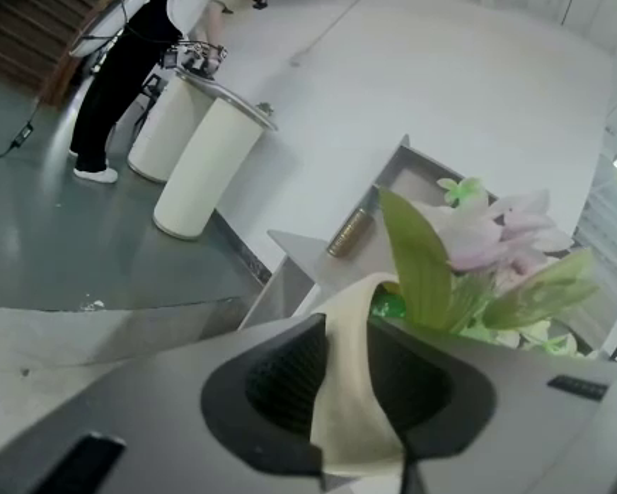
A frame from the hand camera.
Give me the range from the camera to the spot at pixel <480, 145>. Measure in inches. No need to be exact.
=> About 28 in from the camera.
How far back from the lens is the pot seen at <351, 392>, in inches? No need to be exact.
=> Estimated at 4 in.
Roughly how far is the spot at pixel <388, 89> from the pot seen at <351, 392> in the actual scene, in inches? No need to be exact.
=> Straight line: 52 in.
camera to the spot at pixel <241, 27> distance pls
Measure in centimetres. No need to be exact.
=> The depth is 172 cm.
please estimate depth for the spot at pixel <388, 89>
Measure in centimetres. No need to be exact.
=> 93 cm.
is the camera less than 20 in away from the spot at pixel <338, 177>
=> no
